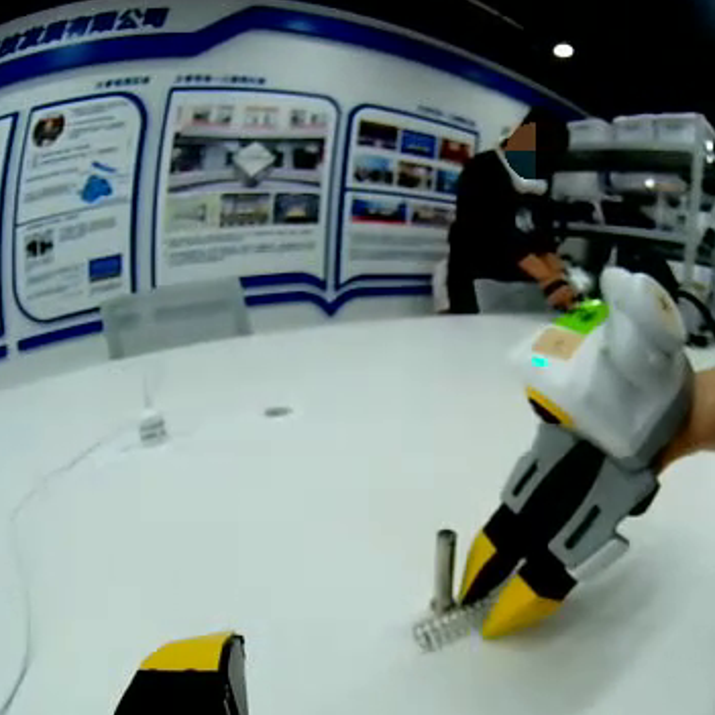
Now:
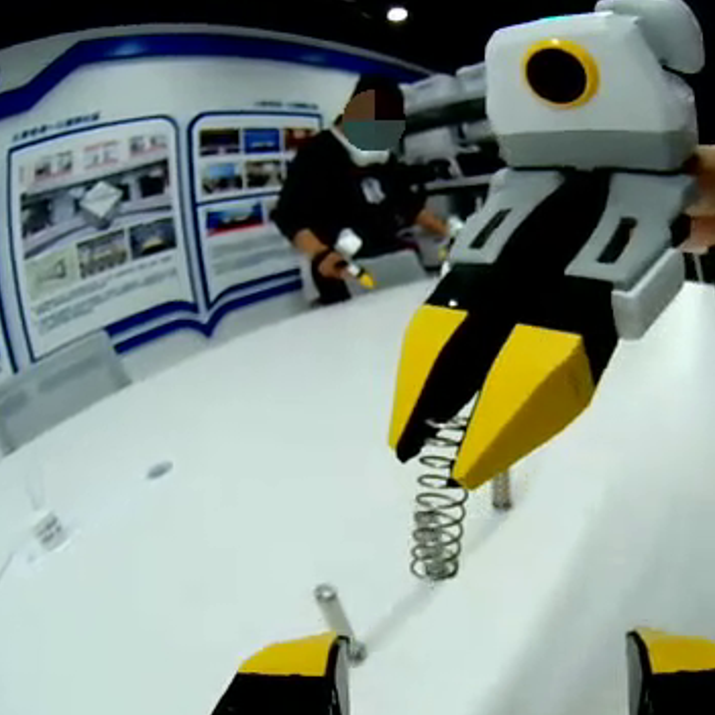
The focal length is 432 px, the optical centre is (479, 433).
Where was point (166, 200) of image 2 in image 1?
[316, 177]
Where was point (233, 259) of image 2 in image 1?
[369, 249]
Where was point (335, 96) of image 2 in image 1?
[495, 119]
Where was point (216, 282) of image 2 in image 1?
[350, 266]
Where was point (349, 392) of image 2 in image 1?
[473, 393]
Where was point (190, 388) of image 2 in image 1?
[315, 352]
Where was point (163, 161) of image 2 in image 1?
[321, 140]
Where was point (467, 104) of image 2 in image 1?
[619, 154]
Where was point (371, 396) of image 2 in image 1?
[494, 402]
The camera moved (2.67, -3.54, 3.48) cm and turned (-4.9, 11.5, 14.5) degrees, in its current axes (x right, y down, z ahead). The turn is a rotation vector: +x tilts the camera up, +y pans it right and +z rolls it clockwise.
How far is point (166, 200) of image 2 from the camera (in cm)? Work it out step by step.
In image 1: (316, 177)
Lens distortion: too large to triangulate
Estimated depth: about 148.4 cm
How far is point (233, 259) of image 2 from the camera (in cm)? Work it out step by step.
In image 1: (369, 249)
Lens distortion: too large to triangulate
Estimated depth: about 195.5 cm
